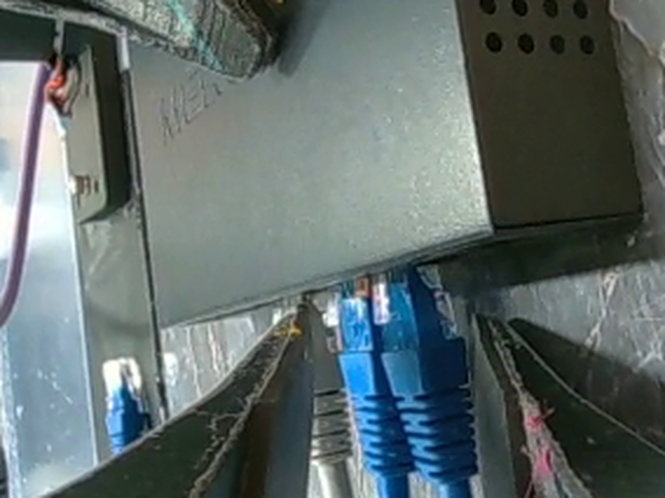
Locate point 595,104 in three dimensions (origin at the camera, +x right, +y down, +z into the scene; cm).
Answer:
(3.5, -1.9, 11.8)

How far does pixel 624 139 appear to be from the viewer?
4.67 inches

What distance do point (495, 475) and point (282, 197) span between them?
0.067 meters

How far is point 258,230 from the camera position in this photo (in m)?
0.176

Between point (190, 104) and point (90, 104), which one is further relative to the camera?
point (90, 104)

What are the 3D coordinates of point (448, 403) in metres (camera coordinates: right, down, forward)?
(0.019, 0.024, 0.145)

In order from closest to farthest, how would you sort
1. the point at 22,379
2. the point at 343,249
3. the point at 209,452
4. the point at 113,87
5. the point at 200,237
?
the point at 209,452, the point at 343,249, the point at 200,237, the point at 113,87, the point at 22,379

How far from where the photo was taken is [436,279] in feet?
0.502

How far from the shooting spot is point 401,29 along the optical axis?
123 mm

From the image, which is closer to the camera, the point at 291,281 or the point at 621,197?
the point at 621,197

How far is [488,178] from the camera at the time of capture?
109 mm

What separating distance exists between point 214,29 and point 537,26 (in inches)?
2.37

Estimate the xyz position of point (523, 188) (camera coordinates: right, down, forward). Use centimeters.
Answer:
(2.3, -0.7, 11.1)

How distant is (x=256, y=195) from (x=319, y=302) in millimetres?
26

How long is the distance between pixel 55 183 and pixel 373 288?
0.393m

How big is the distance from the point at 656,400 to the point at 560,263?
25 millimetres

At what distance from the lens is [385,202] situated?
5.15 inches

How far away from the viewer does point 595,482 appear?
3.18 inches

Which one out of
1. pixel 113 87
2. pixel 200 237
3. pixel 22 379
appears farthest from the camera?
pixel 22 379

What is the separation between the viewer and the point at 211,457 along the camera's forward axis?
90 mm

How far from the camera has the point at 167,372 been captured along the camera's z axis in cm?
34.6

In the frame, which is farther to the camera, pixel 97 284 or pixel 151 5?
pixel 97 284

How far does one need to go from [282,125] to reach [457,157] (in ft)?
0.187
